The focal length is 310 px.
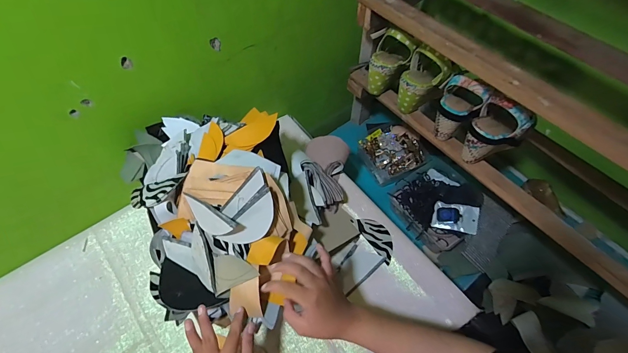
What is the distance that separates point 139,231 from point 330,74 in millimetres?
591

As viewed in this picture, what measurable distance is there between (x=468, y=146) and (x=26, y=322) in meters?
0.892

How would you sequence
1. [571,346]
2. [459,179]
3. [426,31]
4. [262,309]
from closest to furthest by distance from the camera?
1. [262,309]
2. [426,31]
3. [571,346]
4. [459,179]

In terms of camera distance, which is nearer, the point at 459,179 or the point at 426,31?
the point at 426,31

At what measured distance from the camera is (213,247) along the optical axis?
48.8cm

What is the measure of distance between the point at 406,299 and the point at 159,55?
0.621 meters

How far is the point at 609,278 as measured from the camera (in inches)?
19.55

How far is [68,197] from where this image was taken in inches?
22.37

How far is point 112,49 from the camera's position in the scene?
0.464 metres

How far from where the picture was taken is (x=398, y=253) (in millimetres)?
630

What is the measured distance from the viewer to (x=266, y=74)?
0.698 meters

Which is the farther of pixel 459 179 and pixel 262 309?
pixel 459 179

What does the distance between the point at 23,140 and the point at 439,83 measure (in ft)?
2.335

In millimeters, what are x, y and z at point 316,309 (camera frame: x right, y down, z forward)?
(4, 177, 412)

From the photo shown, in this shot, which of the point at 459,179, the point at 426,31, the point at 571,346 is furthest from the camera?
the point at 459,179

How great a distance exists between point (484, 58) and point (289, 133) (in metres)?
0.451

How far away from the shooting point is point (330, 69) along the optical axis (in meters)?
0.808

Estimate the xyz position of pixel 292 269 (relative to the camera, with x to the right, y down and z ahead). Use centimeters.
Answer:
(-2.9, 12.5, 41.7)

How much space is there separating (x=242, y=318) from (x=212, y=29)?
0.477 metres

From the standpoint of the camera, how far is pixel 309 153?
0.725 meters

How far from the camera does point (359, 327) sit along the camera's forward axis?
42.3cm

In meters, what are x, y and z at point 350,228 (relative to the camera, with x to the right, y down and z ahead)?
(0.078, 0.109, 0.650)

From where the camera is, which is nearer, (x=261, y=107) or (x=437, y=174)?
(x=261, y=107)
